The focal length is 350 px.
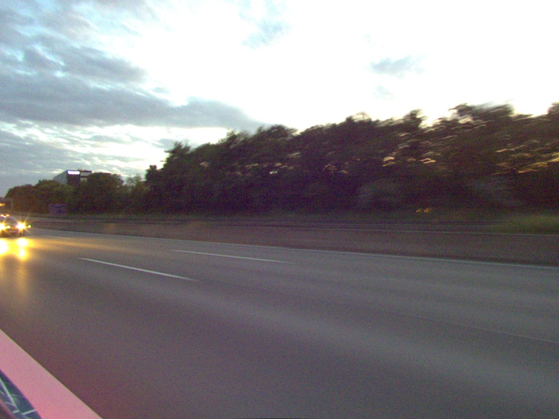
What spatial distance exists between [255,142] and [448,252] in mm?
57933

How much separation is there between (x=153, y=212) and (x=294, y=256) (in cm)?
6756

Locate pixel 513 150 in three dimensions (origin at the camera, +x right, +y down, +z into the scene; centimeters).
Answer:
(2306, -568, 3451)

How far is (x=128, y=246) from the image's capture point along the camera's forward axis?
54.7 feet

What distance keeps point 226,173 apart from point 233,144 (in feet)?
27.7

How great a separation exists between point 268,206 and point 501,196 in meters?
30.1

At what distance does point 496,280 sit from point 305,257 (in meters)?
5.84

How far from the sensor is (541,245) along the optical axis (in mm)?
10126

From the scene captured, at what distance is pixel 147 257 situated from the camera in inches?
489

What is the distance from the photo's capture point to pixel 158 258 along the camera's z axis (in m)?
12.0

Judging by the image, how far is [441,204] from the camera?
36.1 m

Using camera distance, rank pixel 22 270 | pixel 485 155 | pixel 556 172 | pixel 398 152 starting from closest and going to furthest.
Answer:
pixel 22 270
pixel 556 172
pixel 485 155
pixel 398 152

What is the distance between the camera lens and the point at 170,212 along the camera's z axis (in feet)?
226

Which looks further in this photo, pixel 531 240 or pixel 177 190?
pixel 177 190

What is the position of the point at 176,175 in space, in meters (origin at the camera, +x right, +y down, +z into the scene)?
(-20.18, -6.52, 68.27)

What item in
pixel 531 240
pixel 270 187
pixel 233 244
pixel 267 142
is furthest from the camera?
pixel 267 142

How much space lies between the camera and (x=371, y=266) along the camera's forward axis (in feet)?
31.8

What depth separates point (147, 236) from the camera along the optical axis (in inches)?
951

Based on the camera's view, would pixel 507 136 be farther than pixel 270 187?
No

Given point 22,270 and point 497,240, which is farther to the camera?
point 497,240

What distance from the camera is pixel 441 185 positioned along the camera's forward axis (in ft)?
121

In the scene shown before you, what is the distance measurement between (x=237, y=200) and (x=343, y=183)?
56.8 ft

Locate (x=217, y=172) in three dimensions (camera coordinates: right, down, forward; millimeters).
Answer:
(-11786, -6791, 66062)
